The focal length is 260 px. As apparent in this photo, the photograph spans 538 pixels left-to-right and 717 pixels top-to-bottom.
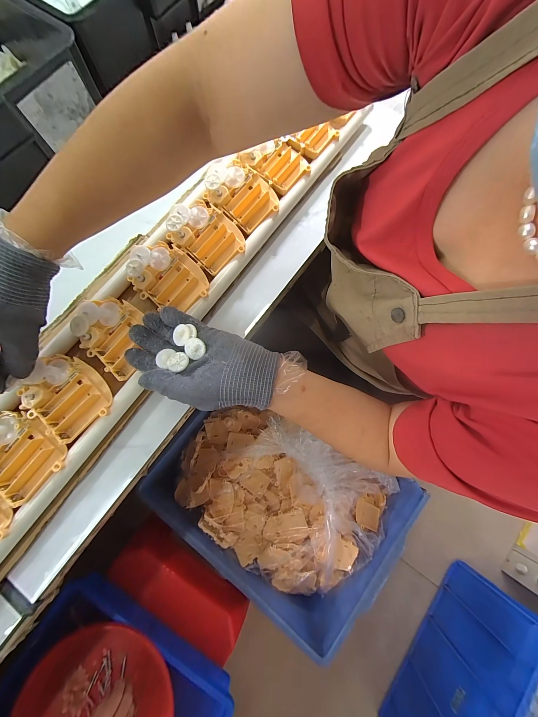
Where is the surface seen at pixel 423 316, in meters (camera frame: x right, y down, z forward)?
(0.117, -0.032, 0.195)

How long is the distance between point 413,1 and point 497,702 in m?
1.224

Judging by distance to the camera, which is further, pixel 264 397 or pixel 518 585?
pixel 518 585

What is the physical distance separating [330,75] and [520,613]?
120.7 cm

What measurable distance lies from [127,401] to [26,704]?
0.589m

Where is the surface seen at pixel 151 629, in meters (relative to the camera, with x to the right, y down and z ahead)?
(-0.214, 0.496, 0.468)

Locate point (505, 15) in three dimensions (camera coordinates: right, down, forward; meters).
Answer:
(0.112, -0.162, 0.121)

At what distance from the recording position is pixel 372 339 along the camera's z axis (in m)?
0.258

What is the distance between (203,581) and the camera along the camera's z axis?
560mm

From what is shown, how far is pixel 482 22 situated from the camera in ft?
0.413

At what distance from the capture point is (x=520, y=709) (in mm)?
583

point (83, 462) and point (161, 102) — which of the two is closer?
point (161, 102)

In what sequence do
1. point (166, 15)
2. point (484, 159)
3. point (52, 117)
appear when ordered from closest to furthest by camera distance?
1. point (484, 159)
2. point (52, 117)
3. point (166, 15)

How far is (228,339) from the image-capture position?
0.819 ft

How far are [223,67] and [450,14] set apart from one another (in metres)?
0.140

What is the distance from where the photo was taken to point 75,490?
0.933 feet

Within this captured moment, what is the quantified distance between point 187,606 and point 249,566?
138 mm

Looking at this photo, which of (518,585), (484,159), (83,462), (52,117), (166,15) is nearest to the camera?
(484,159)

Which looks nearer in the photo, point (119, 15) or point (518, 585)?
point (119, 15)

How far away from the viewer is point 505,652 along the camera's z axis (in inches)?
26.00

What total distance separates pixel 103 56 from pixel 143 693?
40.26 inches

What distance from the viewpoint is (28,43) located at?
0.401 m

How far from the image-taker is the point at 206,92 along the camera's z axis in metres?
0.196
